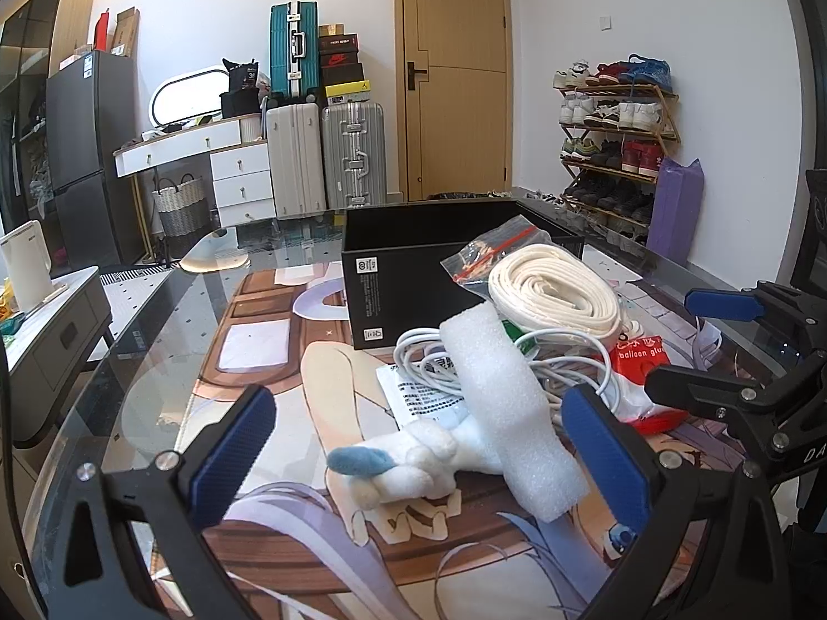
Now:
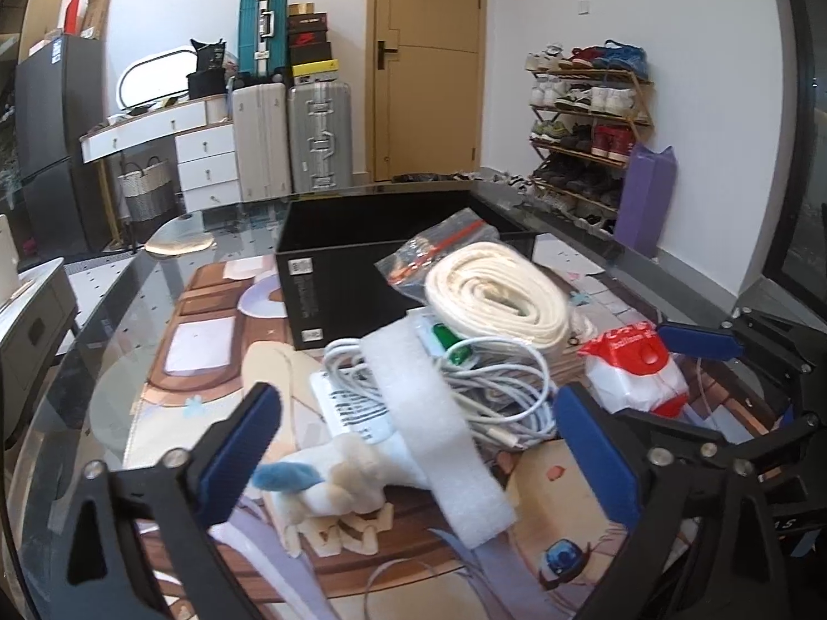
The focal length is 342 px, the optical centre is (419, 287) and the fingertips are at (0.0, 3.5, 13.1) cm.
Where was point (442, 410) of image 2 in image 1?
[524, 386]
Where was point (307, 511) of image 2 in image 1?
[381, 496]
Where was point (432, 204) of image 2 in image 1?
[485, 212]
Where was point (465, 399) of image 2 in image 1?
[538, 381]
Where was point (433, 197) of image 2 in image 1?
[485, 206]
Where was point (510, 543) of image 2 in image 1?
[575, 525]
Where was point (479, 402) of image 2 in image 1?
[545, 390]
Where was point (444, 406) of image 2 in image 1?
[525, 383]
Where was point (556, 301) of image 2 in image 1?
[608, 296]
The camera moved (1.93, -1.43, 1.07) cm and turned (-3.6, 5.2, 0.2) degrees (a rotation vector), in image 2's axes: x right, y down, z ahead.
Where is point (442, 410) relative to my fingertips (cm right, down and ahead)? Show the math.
Match in image 1: (524, 386)
Lens distortion: small
Without the rotation = (524, 386) rotated by (3.6, -5.2, -0.2) degrees = (490, 361)
Parallax in y = 361 − 410 = -49 px
Pixels from centre = 361 − 287 = 74 px
Depth = (focal length × move down − pixels from centre × move ahead) ÷ parallax = (342 × (-1.43) − 74 × 1.07) ÷ (-49) = (-489.06 − 79.18) ÷ (-49) = -568.24 ÷ (-49) = 11.6 cm
Right of the camera ≈ 0.8 cm
Down from the camera ≈ 4.4 cm
From the fingertips = (right, down, depth) − fingertips = (0.8, 4.4, 11.6) − (0.0, 3.5, 13.1) = (0.8, 0.9, -1.5) cm
If I closed now, would that point be between the fingertips? yes
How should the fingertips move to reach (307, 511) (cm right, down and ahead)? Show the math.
Match in image 1: (381, 496)
Lens distortion: too large to triangulate
Depth ≈ 11.1 cm
Right of the camera ≈ -4.5 cm
Down from the camera ≈ 9.0 cm
From the fingertips = (right, down, depth) − fingertips = (-4.5, 9.0, 11.1) − (0.0, 3.5, 13.1) = (-4.5, 5.5, -2.0) cm
If I closed now, would that point be between the fingertips? no
